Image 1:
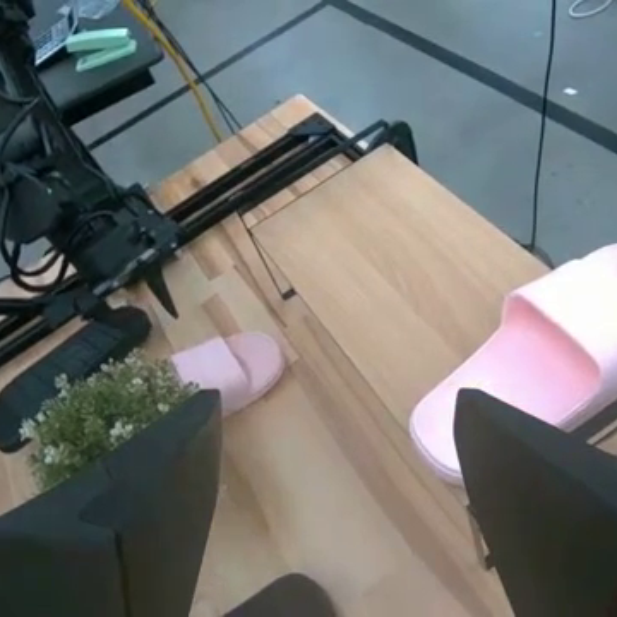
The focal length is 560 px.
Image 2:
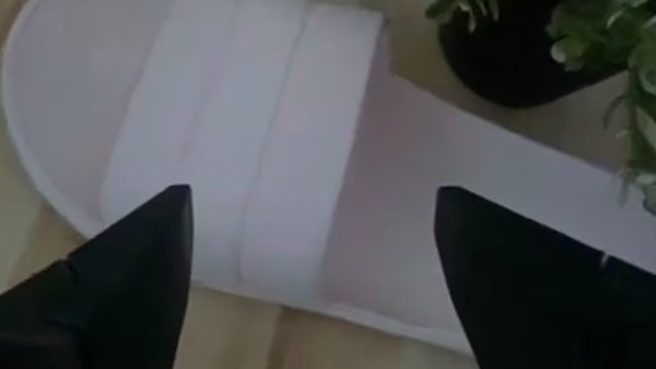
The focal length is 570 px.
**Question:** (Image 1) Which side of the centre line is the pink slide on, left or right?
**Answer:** right

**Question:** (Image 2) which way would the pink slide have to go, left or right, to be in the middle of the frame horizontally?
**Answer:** right

